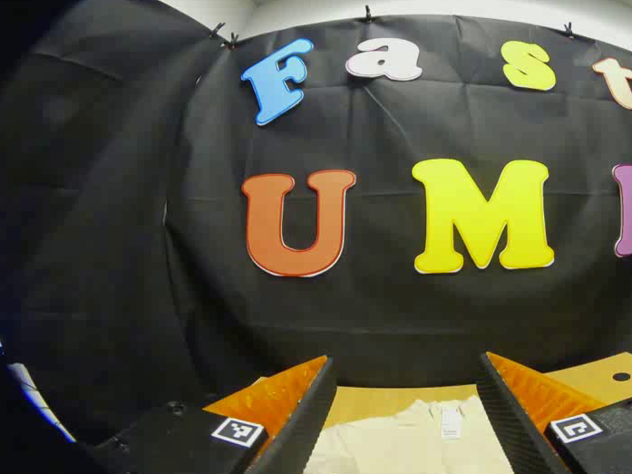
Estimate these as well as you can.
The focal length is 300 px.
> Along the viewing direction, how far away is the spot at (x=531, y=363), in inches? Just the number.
20.9
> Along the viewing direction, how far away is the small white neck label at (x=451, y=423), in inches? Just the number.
15.7
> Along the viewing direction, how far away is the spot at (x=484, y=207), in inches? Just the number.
23.2
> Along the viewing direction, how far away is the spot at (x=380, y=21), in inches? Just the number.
28.0
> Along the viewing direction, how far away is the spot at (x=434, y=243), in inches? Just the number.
24.5
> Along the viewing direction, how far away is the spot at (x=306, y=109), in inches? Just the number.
29.7
